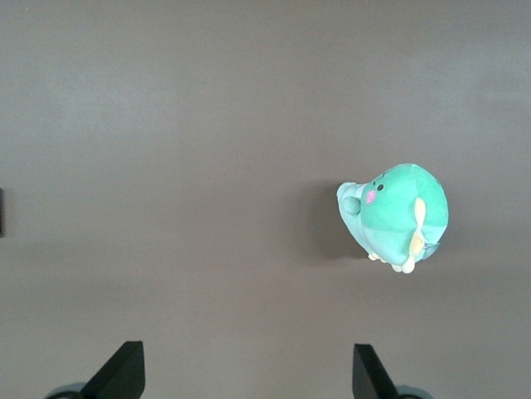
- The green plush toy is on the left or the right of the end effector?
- right
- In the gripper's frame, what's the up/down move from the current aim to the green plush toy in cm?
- 4.0 centimetres up
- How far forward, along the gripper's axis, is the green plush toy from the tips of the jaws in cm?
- about 25.4 centimetres
